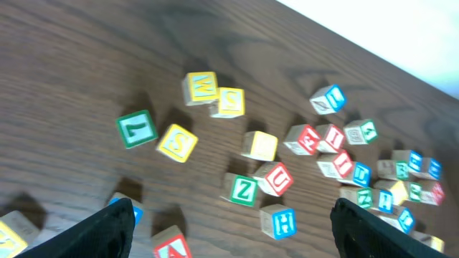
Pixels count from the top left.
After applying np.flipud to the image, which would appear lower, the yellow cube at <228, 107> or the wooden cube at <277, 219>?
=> The yellow cube.
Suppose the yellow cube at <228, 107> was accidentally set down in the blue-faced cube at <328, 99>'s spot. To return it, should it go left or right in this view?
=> Left.
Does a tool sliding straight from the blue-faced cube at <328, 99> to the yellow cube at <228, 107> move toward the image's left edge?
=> Yes.
